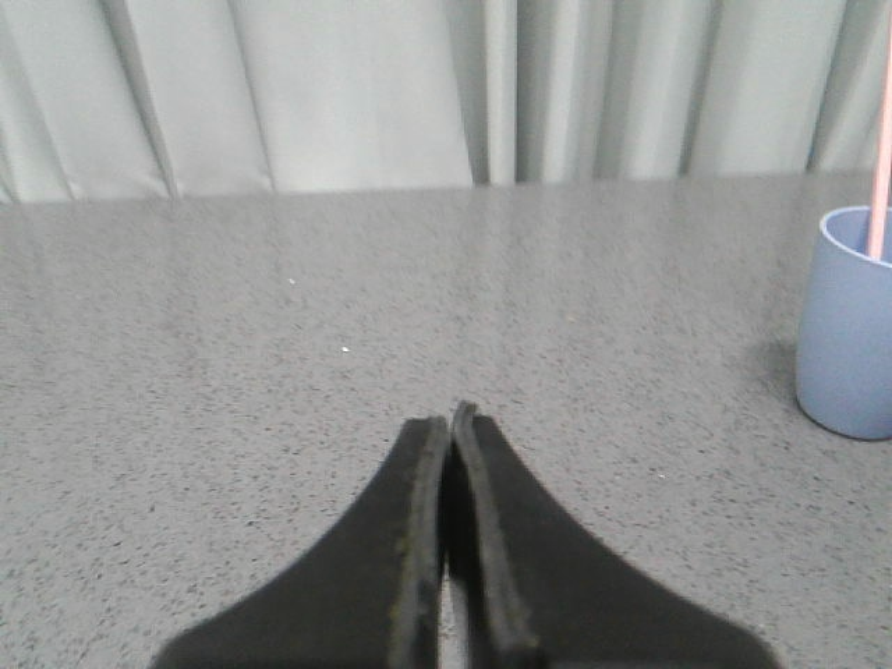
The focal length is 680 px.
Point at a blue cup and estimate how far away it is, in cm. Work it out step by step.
Position in the image: (843, 351)
Edge pixels: (843, 208), (843, 434)
Apparent span = 434 − 208 = 226 px
True span ≈ 11.8 cm
Distance from the camera = focal length × true span / apparent span = 680 × 11.8 / 226 = 35.5 cm
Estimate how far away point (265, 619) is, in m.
0.062
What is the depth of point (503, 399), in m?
0.391
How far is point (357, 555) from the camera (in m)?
0.074
